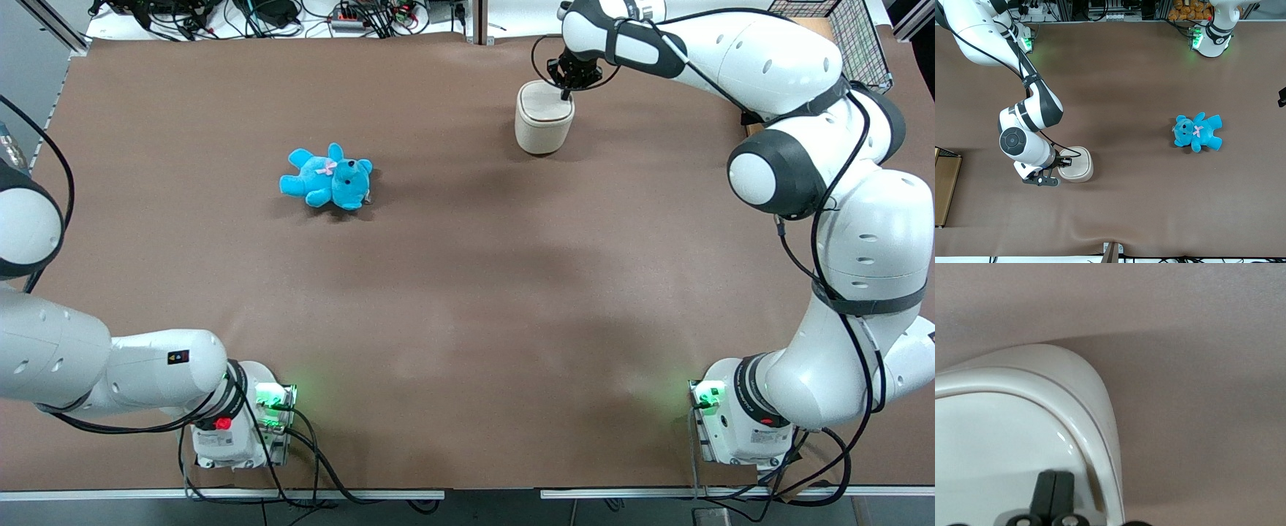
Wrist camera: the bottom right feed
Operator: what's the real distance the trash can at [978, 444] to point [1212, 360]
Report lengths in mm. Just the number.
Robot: 189
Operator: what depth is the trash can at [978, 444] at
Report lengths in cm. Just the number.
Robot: 15.7
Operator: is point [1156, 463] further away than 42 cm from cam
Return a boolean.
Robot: false
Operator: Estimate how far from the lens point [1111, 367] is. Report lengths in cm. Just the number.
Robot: 28.7
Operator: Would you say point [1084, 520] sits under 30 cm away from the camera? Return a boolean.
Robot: true
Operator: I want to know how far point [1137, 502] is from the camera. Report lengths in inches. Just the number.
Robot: 12.5
